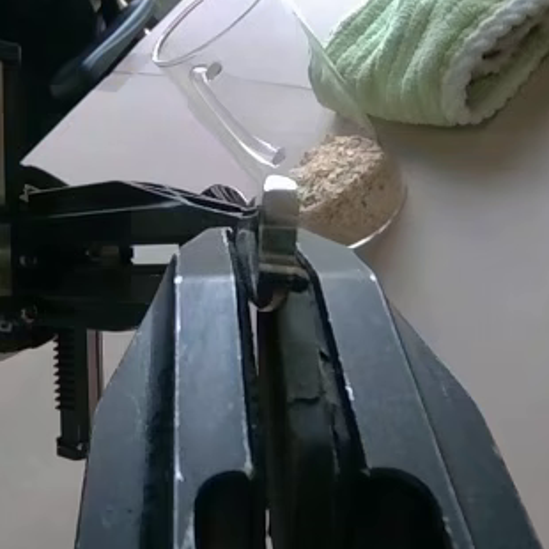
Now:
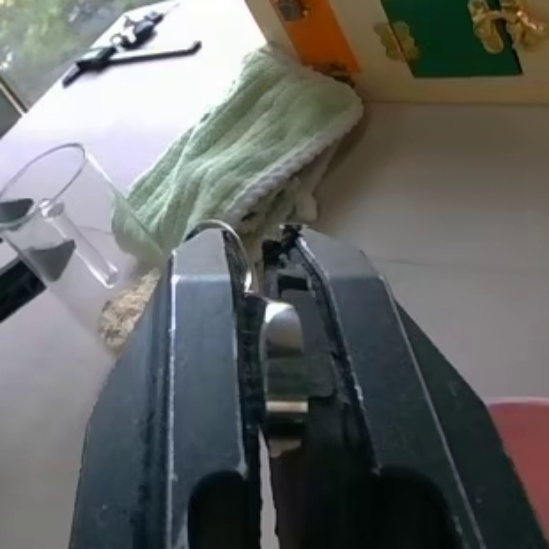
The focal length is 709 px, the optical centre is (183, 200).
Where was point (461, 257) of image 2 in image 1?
out of view
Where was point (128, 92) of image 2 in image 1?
out of view
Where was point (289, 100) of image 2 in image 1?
out of view
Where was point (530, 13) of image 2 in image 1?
out of view
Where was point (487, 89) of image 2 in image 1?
out of view
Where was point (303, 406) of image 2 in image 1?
on the gripper
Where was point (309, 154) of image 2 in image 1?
out of view
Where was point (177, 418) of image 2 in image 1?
on the gripper
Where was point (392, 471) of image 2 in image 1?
on the gripper
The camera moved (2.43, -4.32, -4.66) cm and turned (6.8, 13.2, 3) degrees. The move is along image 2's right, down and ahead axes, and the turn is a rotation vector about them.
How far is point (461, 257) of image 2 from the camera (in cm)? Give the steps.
In image 1: out of view, so can't triangulate
Depth by eye ≈ 32.9 cm
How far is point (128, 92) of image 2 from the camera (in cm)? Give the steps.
In image 1: out of view, so can't triangulate
Depth by eye ≈ 71.9 cm
